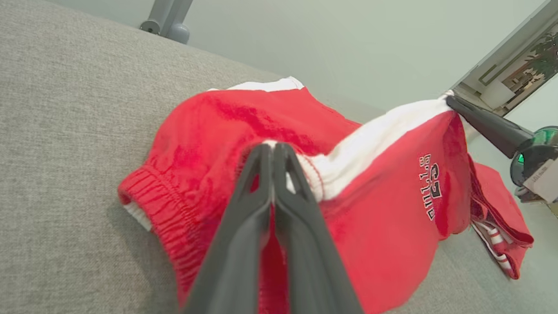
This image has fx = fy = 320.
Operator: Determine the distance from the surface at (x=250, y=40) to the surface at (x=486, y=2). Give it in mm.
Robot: 681 mm.
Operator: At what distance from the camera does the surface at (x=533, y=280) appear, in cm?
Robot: 43.8 cm.
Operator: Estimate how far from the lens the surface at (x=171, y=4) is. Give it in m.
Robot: 0.565 m.
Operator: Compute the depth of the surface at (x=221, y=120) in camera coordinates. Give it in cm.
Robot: 21.6 cm.
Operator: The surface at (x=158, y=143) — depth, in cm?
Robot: 17.6 cm.
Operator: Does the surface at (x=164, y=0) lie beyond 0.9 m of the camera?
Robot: No.
